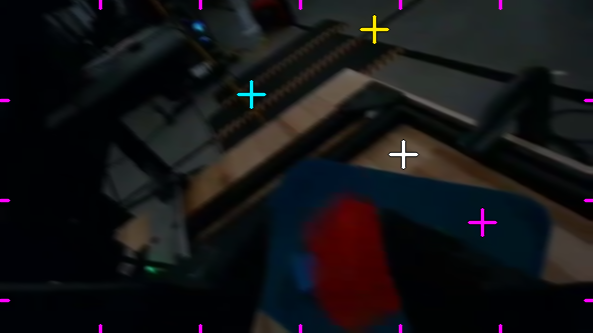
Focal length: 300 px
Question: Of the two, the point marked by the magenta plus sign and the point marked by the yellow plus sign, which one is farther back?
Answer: point marked by the yellow plus sign

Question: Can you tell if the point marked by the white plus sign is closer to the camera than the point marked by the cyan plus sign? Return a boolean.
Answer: true

